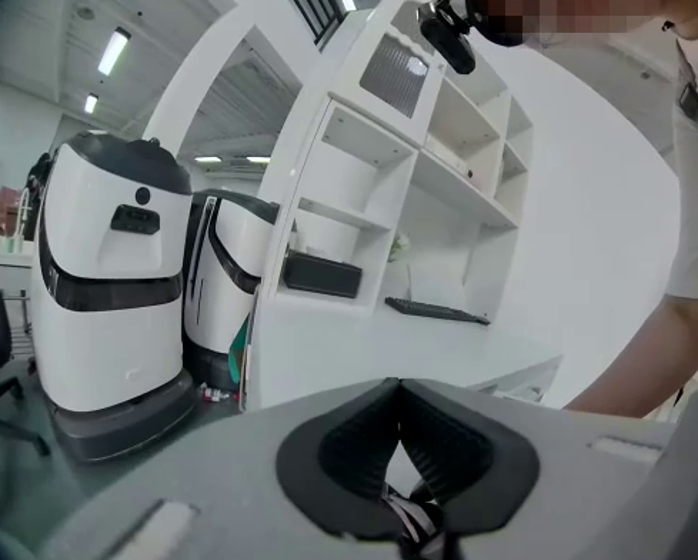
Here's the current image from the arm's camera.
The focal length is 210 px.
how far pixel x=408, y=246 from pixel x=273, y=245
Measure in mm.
Just about 407 millimeters.

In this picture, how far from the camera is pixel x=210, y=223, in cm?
The depth is 104.5 centimeters.

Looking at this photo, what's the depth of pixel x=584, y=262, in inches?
Somewhere near 25.2 inches.

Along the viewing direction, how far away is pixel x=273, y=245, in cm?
The depth is 48.5 centimeters.

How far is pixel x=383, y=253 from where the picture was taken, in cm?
59.3 centimeters from the camera.

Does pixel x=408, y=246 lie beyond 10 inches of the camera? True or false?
true

